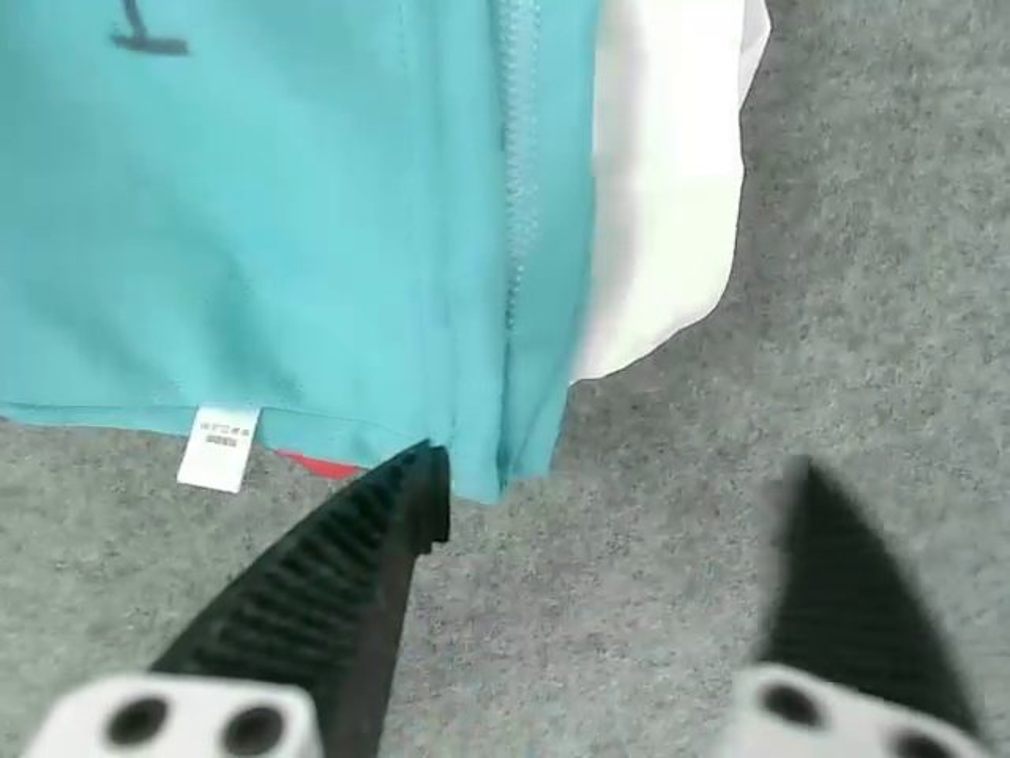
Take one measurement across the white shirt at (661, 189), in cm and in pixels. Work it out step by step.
True size ≈ 3.2 cm
Edges: (595, 185), (739, 194)
Size in pixels = √((739 - 595)² + (194 - 185)²) = 144 px
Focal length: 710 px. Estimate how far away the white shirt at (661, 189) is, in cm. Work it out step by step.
Distance from the camera = focal length · true size / size in pixels = 710 · 3.2 / 144 = 15.8 cm
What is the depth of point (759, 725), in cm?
7.2
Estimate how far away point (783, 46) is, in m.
0.204
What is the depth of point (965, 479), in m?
0.245
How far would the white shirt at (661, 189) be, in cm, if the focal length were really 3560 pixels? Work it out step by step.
Distance from the camera = focal length · true size / size in pixels = 3560 · 3.2 / 144 = 79.1 cm
